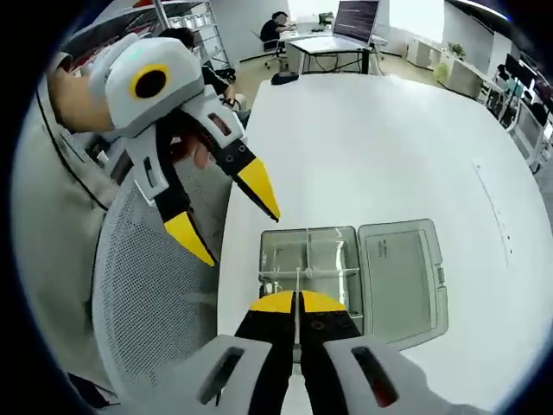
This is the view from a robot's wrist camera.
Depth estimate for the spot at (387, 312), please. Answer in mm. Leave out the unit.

169

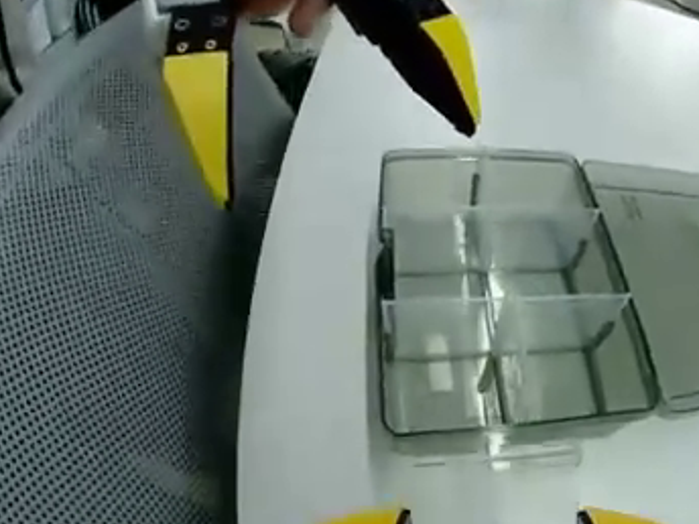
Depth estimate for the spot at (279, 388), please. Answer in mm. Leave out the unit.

216

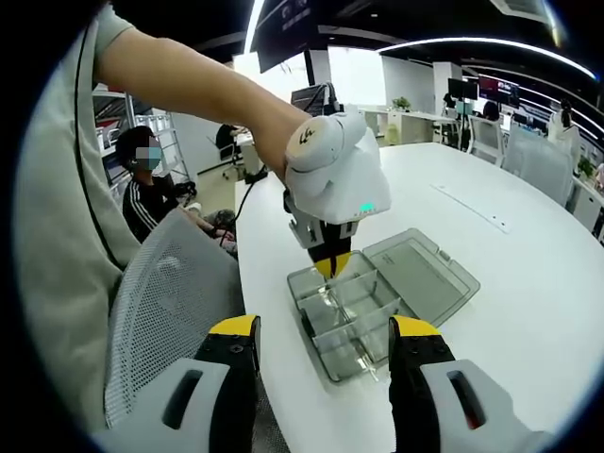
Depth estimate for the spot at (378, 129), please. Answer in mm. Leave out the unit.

4365

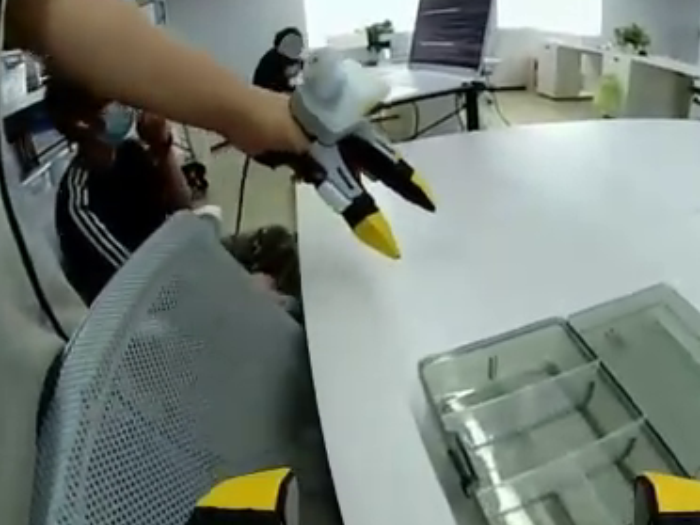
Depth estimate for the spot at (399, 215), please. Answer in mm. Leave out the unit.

547

